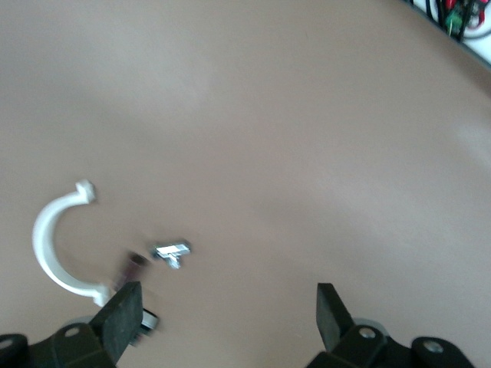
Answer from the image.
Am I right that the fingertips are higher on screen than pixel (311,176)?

No.

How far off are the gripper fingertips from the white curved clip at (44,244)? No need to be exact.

436 millimetres.

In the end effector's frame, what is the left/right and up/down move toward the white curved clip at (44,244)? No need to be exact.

Left: 313 millimetres, down: 56 millimetres.

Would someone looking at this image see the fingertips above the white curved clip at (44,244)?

No.

